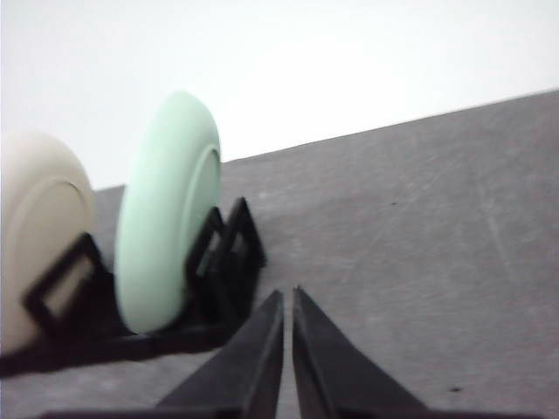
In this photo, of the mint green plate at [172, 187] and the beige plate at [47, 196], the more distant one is the beige plate.
